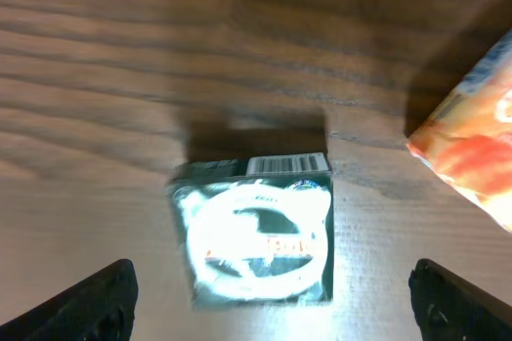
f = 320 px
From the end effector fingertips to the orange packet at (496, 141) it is 86 mm.
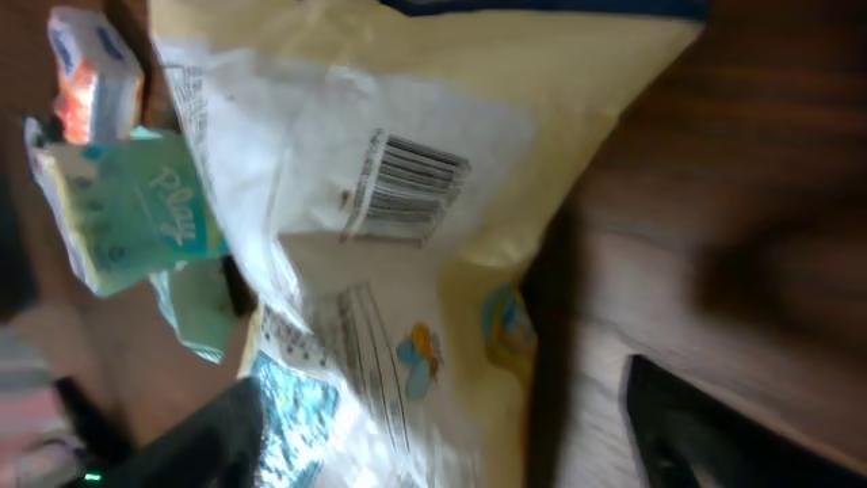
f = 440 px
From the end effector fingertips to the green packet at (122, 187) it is 130 mm.
